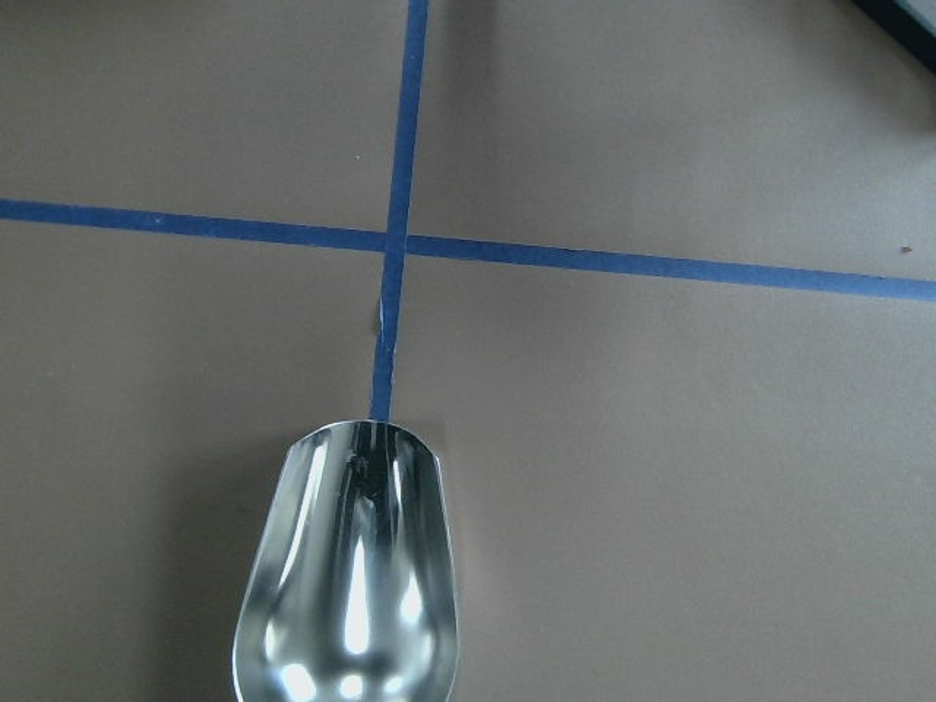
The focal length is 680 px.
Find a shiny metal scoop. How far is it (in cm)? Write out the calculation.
Pixel: (345, 620)
Edge pixels: (255, 561), (451, 561)
Span in the image = 451 - 255 = 196 px
Actual span ≈ 8.9 cm
Depth = focal length · actual span / span in the image = 680 · 8.9 / 196 = 30.9 cm
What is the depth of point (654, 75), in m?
0.347
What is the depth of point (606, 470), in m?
0.340
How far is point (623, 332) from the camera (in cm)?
34.2
